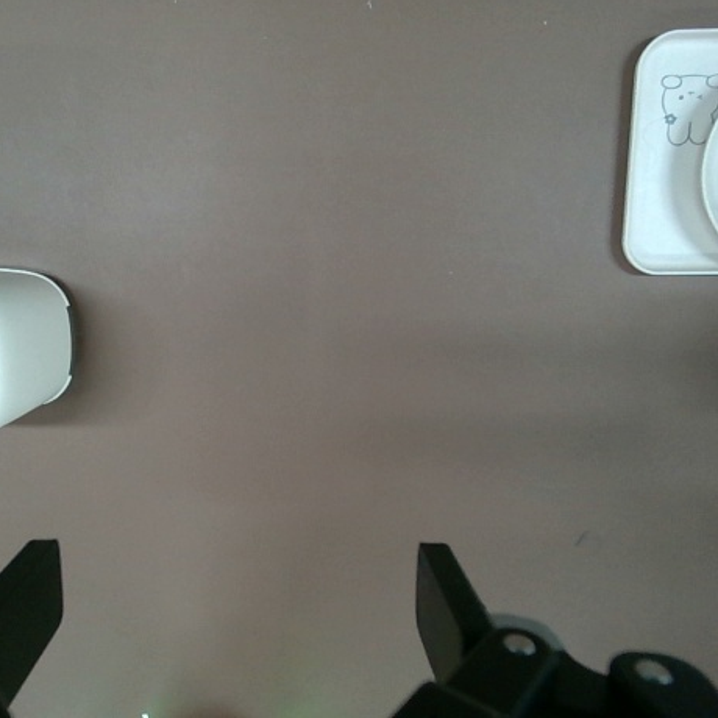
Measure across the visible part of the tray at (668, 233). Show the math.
True size ≈ 22.2 cm
Edges: (696, 30), (696, 273)
Size in the image = 273 - 30 = 243 px
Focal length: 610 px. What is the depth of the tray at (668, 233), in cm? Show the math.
Depth = focal length · true size / size in the image = 610 · 22.2 / 243 = 55.7 cm
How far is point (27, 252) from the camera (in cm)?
60.5
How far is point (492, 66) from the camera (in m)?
0.565
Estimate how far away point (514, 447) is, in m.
0.620
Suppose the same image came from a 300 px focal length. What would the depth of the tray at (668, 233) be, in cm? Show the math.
Depth = focal length · true size / size in the image = 300 · 22.2 / 243 = 27.4 cm
